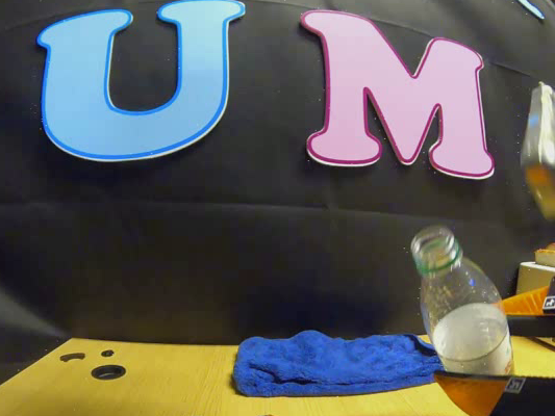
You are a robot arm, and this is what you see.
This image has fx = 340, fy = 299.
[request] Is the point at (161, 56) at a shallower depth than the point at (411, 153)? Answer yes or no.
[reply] Yes
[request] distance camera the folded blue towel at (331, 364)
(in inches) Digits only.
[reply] 17
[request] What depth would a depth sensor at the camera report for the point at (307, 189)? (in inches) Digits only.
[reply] 19
